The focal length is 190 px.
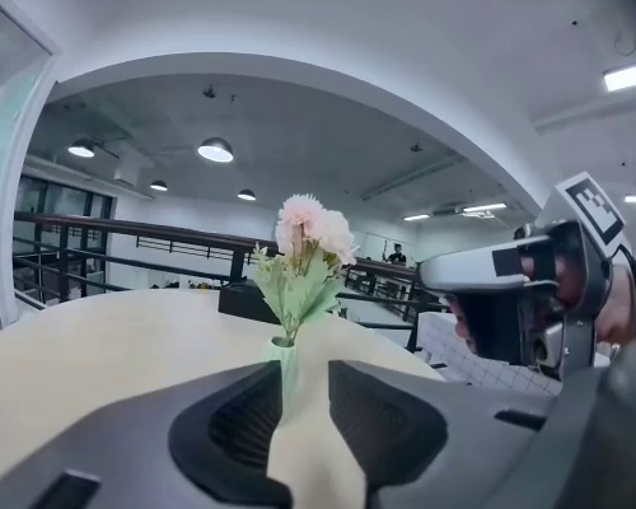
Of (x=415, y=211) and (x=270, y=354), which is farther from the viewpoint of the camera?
(x=415, y=211)

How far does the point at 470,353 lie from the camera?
0.697m

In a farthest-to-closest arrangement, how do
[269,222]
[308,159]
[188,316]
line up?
1. [269,222]
2. [308,159]
3. [188,316]

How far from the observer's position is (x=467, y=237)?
4.843 metres

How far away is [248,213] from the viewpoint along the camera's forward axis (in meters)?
5.597

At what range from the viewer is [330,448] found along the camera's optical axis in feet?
0.571

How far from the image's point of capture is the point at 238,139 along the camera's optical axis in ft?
12.575

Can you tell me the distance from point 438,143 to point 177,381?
4.447m

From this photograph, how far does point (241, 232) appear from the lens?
549.9cm

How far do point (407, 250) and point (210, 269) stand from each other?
631.8cm

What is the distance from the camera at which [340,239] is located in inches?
8.08

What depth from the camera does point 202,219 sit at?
520.0cm

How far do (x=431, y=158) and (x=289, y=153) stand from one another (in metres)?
3.165

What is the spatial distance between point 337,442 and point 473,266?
0.857 feet

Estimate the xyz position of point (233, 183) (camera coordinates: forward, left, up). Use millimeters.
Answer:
(5207, 2446, 2105)

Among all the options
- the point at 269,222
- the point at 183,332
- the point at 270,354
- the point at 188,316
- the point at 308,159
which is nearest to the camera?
the point at 270,354

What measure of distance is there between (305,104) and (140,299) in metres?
3.589

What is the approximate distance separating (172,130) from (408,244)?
23.997 ft

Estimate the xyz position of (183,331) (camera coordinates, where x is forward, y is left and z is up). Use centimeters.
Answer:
(37.6, 32.0, -18.0)

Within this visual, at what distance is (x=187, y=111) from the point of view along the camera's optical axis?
2807mm

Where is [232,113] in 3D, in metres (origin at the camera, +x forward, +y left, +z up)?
(3.037, 1.576, 2.697)

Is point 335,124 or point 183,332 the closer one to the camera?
point 183,332

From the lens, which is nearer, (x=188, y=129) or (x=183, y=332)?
(x=183, y=332)
